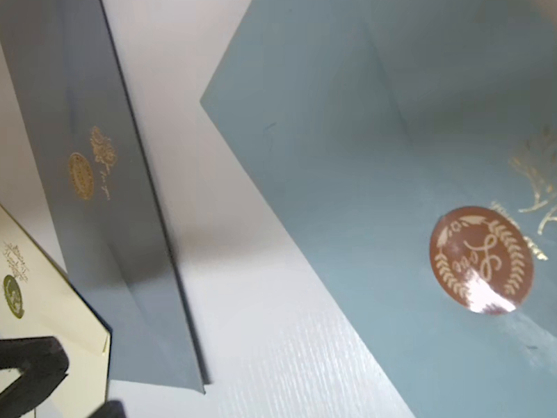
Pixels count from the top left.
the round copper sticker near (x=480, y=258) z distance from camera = 136 millimeters
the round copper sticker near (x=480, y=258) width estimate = 29 millimeters
